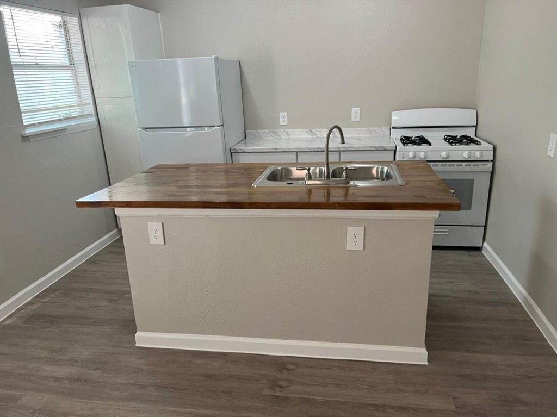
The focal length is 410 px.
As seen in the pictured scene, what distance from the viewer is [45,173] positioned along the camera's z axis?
3.03 metres

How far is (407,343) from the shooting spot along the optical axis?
2.04 m

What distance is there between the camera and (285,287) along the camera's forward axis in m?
2.05

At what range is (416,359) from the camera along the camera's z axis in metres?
2.04

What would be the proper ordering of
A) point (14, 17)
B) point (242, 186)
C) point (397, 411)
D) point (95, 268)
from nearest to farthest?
point (397, 411) < point (242, 186) < point (14, 17) < point (95, 268)

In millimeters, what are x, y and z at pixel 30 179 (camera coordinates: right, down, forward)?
(-1740, -206, 2887)

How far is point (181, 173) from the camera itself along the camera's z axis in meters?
2.46

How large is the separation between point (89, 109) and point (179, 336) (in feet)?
7.60

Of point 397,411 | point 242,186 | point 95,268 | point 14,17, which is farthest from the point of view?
point 95,268

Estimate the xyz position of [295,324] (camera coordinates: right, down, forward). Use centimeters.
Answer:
(9, 59, 211)

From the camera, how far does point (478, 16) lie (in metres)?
3.42

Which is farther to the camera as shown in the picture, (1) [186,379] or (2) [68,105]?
(2) [68,105]

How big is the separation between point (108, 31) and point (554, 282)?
3.62 metres

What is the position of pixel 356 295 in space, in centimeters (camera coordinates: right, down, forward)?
(38, 42, 201)

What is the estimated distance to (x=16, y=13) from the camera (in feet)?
9.10

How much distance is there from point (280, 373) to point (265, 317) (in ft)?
0.93

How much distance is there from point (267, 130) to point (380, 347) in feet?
8.18

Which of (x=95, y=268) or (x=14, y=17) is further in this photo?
(x=95, y=268)

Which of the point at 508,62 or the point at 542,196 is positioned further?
the point at 508,62

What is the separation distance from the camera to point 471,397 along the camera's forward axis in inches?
71.6

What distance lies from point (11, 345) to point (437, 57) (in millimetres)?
3780

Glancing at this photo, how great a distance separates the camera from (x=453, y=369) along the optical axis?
200 cm

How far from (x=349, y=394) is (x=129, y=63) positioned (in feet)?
9.44
